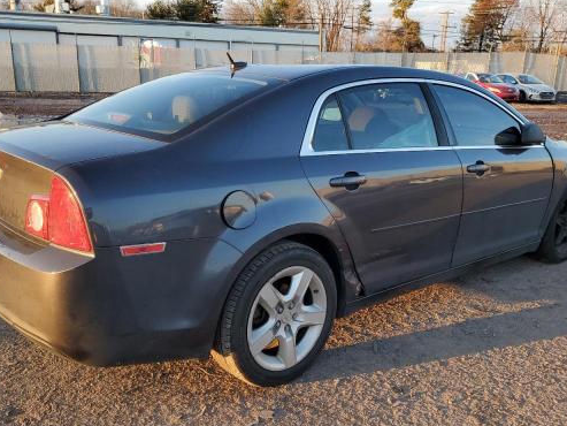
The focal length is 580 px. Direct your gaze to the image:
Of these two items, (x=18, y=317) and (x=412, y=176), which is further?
(x=412, y=176)

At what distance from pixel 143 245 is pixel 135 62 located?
28.5 m

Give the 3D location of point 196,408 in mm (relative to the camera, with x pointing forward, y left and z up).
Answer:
(2756, 422, -941)

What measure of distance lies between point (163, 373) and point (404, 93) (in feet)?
7.26

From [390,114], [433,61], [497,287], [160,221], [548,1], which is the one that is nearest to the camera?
[160,221]

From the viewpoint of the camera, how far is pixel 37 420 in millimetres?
2601

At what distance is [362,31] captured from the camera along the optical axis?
72236 mm

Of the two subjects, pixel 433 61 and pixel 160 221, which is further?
pixel 433 61

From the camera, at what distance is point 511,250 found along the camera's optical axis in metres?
4.38

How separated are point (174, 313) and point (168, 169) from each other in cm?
63

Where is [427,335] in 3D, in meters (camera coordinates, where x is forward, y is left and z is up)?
(3.57, -0.90, -0.76)

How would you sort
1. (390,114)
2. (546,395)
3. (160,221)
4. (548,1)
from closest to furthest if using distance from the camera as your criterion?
(160,221) → (546,395) → (390,114) → (548,1)

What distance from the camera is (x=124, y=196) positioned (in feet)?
7.76

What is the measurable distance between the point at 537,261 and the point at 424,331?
1.93m

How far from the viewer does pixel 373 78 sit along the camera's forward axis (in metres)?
3.48

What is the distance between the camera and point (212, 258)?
2.55 metres

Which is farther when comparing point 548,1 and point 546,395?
point 548,1

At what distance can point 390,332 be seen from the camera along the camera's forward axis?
360 cm

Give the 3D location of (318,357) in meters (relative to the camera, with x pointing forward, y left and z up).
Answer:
(3.18, -0.19, -0.80)

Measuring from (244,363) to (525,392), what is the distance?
1472mm

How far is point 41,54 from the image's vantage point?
27326 millimetres

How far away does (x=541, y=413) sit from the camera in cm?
278

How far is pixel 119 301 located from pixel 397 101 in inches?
83.5
